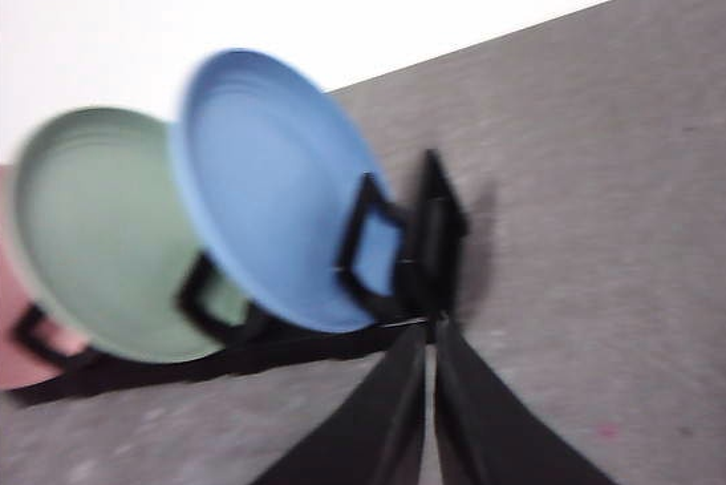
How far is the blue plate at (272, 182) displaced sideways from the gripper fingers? left by 10.5 cm
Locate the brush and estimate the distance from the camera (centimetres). I don't see a brush.
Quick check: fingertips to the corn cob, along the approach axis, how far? I can't tell, because I don't see any corn cob.
